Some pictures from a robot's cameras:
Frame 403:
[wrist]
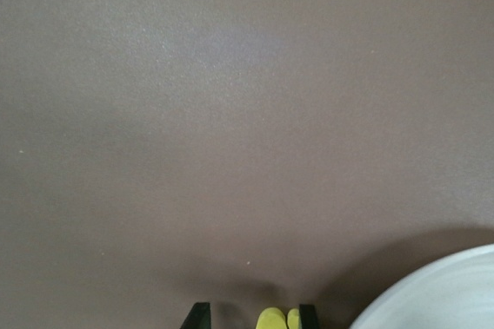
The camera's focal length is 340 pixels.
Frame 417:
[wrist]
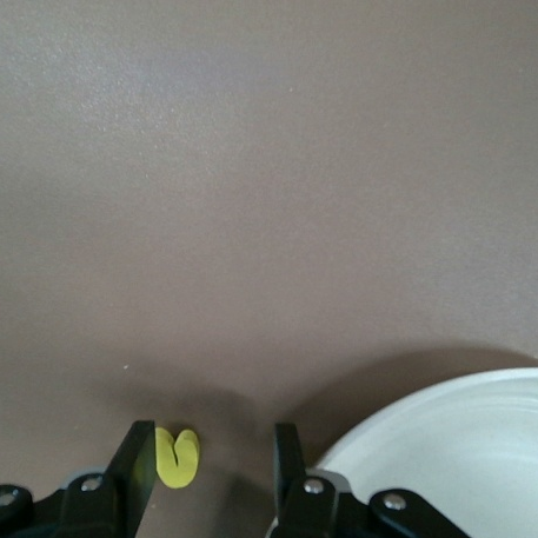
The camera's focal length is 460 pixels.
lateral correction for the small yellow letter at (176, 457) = left
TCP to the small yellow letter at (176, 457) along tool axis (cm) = 0.7
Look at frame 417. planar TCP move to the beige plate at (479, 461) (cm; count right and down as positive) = [+10.0, +0.9]
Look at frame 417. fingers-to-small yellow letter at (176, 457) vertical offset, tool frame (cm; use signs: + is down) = +0.6
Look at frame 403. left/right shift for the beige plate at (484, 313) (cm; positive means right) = +11.6
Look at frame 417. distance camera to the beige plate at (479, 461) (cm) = 17.3
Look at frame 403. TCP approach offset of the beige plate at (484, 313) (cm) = 0.5
